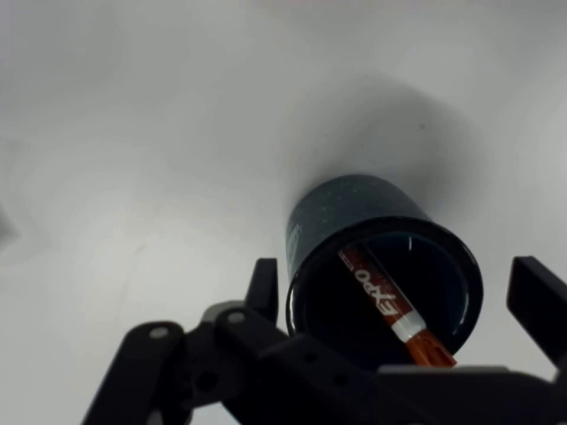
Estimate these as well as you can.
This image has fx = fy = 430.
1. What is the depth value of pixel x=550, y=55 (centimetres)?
About 26.3 centimetres
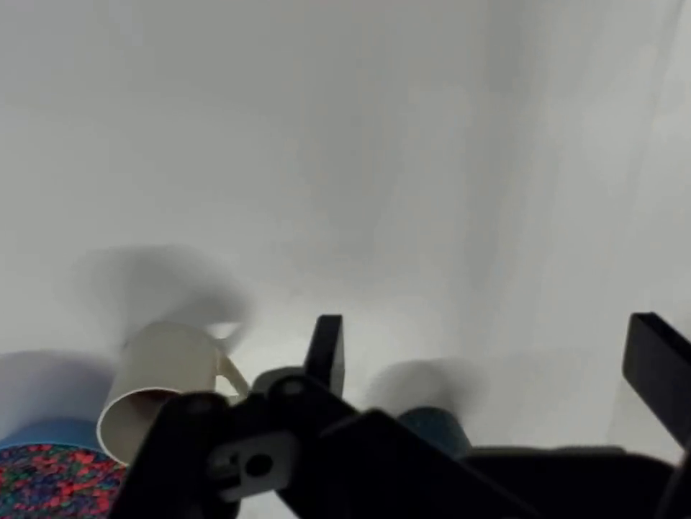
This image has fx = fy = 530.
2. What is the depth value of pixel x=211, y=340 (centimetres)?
About 49.4 centimetres
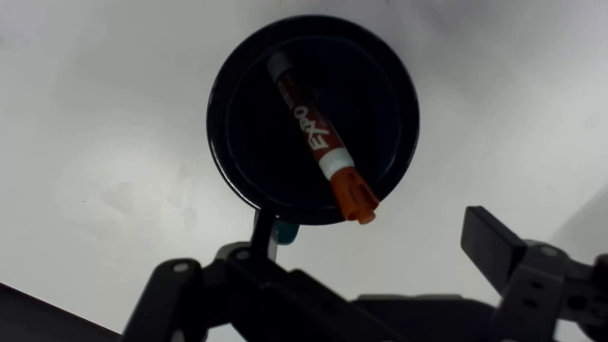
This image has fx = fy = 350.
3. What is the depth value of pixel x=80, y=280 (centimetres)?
About 29.2 centimetres
